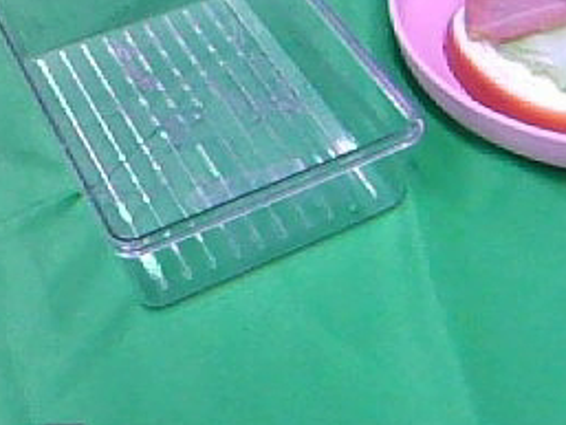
Compute the depth of pixel 221,419 in camera coordinates. Roughly is fine.
Pixel 221,419 sits about 41 centimeters away.
What's the distance to pixel 263,58 from the camera position? Roughly is fine.
Approximately 54 centimeters.
How far away from the viewer does pixel 117,7 sit? Roughly is fine.
It's 55 centimeters away.
Which object has the greater depth, pixel 5,243 or pixel 335,404?
Pixel 5,243, I'd say.
